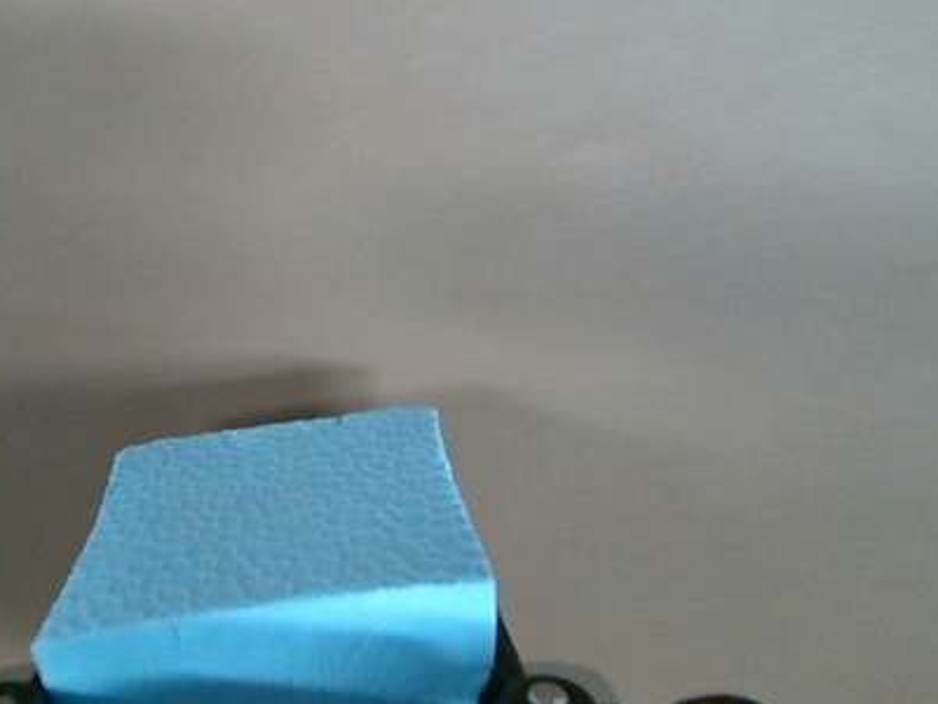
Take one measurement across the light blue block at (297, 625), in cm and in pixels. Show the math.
Actual span: about 5.7 cm
Opposite edges: (45, 625), (495, 625)
Span in pixels = 495 - 45 = 450 px
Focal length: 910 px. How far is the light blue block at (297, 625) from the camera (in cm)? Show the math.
Depth = focal length * actual span / span in pixels = 910 * 5.7 / 450 = 11.5 cm
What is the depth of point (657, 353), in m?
0.204
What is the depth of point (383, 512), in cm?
13.3
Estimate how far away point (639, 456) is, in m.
0.210
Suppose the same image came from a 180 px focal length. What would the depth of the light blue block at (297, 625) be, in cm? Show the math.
Depth = focal length * actual span / span in pixels = 180 * 5.7 / 450 = 2.3 cm
